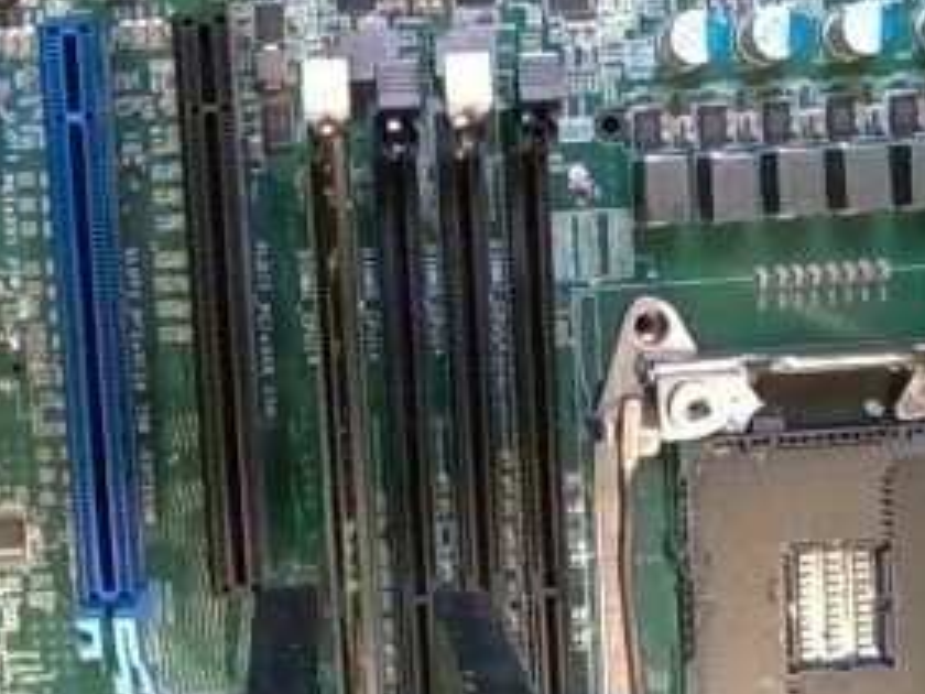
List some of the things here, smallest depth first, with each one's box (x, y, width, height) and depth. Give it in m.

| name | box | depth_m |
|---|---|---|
| white plastic connector | [443, 50, 53, 79] | 0.190 |
| white plastic connector | [301, 56, 49, 76] | 0.192 |

